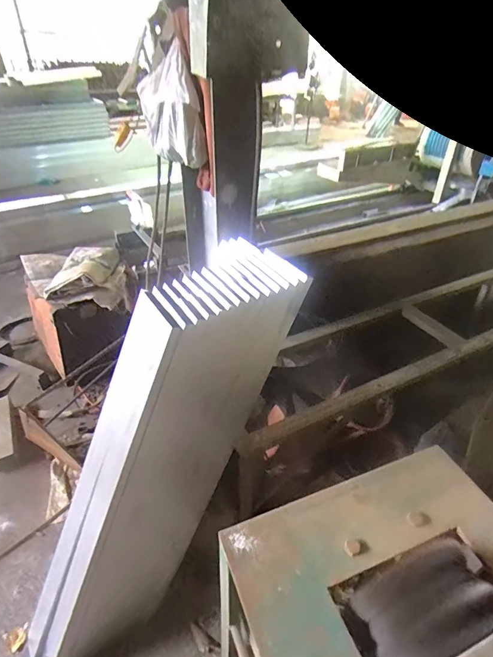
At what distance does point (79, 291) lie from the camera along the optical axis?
150.9 cm

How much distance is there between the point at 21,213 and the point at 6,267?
1.350ft

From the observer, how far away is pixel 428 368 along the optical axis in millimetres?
1120

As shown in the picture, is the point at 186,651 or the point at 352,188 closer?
the point at 186,651

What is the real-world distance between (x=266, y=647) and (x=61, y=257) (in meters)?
1.672

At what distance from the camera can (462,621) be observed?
1.686 feet

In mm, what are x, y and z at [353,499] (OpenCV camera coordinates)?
(196, 311, 703)

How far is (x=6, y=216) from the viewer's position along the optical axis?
217.5 cm

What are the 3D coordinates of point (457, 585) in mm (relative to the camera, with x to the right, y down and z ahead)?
(294, 358, 537)

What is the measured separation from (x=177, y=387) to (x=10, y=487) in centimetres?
132.8

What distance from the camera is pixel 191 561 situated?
1156 millimetres

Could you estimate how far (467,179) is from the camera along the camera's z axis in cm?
245.7

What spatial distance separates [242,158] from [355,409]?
948 millimetres

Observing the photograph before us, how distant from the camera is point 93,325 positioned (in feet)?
5.408

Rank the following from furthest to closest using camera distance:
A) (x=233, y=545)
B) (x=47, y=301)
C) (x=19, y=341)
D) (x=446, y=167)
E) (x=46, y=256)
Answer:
(x=446, y=167)
(x=19, y=341)
(x=46, y=256)
(x=47, y=301)
(x=233, y=545)

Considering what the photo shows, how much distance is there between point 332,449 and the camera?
1425mm

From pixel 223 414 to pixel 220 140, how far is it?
2.046 feet

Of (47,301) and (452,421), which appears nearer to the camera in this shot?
(452,421)

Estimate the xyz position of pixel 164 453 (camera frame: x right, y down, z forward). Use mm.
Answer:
(-174, 266, 816)

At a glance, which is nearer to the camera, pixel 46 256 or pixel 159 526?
pixel 159 526

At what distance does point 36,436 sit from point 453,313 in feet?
6.080

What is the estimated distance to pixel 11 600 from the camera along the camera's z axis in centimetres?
118.3

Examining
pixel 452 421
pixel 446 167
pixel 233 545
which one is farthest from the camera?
pixel 446 167
